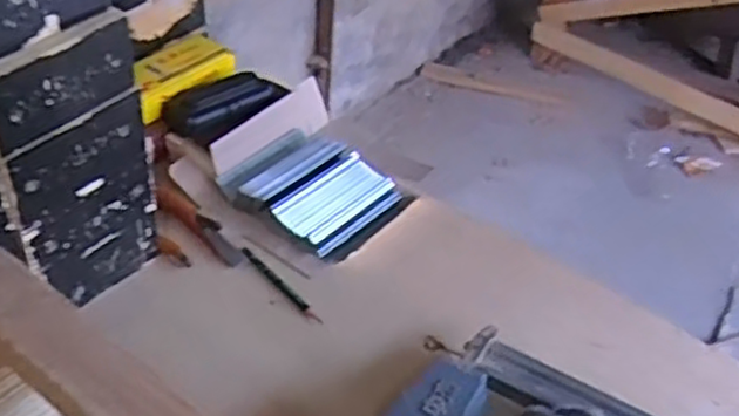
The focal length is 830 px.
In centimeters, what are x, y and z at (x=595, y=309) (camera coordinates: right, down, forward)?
(19.2, 8.7, 73.0)

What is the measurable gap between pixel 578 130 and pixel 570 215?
0.21 metres

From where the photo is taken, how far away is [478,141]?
1.86m

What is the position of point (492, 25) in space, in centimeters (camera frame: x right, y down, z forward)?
(30.9, -46.4, 213.5)

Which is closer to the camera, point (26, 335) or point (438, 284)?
point (26, 335)

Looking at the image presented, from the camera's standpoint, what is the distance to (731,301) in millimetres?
1583

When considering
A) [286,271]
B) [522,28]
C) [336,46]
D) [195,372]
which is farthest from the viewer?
[522,28]

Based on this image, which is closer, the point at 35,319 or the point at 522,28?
the point at 35,319

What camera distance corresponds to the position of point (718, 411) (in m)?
0.65

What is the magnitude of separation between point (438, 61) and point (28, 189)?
5.231ft

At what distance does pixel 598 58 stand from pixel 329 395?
151.3 centimetres

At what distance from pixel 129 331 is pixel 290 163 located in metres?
0.22

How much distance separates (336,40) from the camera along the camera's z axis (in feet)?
5.67

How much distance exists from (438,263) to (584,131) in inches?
47.26

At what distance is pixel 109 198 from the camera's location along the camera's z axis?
0.63m

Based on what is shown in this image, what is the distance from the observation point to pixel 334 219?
74.2 centimetres

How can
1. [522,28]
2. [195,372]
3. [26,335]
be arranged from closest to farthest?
[26,335]
[195,372]
[522,28]

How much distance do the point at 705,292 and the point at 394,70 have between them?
0.82m

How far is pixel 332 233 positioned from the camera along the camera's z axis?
28.78 inches

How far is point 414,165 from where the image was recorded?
6.054ft

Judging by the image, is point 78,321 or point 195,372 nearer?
point 78,321

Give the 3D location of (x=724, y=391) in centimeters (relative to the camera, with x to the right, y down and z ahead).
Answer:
(27.0, 14.0, 65.9)

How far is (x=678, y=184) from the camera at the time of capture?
1770mm
